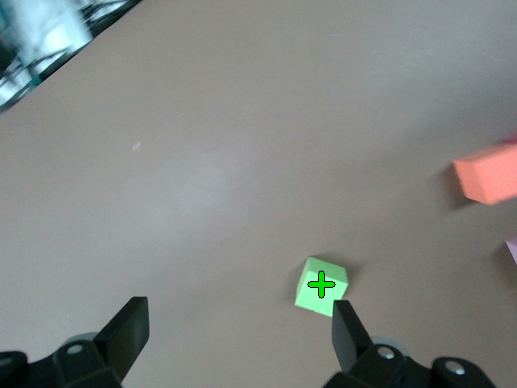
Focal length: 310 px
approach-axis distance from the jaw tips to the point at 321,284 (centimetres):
29
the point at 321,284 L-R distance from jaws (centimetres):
right 10
